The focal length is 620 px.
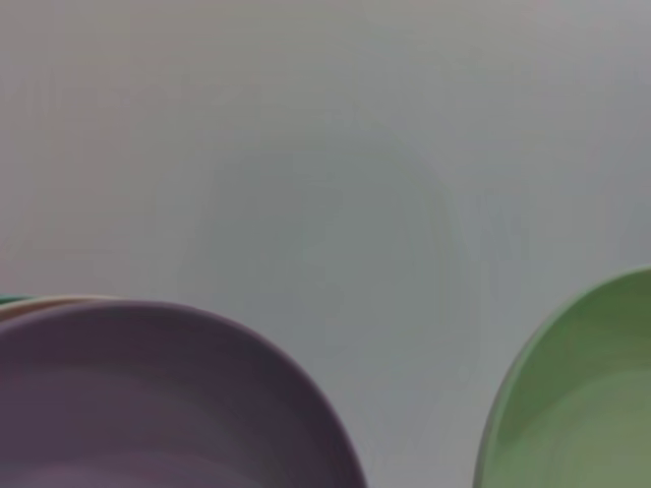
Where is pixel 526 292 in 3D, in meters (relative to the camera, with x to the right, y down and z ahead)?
(0.164, 0.036, 0.491)

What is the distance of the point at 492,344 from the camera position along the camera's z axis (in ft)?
1.565

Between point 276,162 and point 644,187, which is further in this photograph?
point 644,187

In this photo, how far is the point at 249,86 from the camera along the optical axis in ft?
1.432

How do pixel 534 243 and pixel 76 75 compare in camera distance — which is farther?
pixel 534 243

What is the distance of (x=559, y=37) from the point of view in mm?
519

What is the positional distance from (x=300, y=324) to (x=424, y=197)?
0.451ft

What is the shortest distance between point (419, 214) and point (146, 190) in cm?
20.0

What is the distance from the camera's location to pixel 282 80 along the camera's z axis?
444 mm

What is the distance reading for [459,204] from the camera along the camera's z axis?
48.2cm

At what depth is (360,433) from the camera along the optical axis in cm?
43.6

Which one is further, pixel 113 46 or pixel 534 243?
pixel 534 243

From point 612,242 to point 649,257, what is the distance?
0.120 feet

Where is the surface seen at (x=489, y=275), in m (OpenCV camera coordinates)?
(0.133, 0.022, 0.484)

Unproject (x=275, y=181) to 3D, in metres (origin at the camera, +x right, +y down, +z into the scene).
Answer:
(-0.031, -0.046, 0.439)

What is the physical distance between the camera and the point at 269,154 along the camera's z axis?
17.28 inches

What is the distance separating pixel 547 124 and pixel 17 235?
0.403 m

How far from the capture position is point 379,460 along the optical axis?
0.438m

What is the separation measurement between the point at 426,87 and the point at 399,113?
3.2 cm

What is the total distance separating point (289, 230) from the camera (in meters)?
0.440

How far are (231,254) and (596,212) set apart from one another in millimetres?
306
